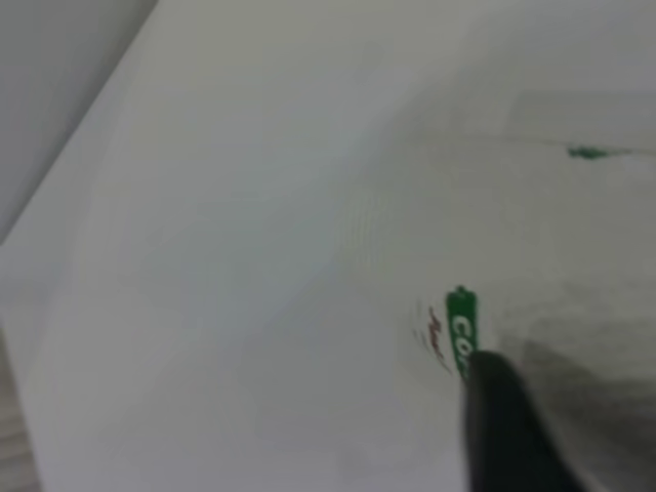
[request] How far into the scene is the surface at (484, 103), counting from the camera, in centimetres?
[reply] 22.4 cm
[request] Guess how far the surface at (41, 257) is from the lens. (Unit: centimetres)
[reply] 50.1 cm
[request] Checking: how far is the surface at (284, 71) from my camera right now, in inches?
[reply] 11.5 in
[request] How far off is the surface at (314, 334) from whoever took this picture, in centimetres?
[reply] 29.7 cm
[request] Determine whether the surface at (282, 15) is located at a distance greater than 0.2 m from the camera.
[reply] yes
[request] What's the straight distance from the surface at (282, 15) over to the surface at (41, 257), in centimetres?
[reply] 31.6 cm
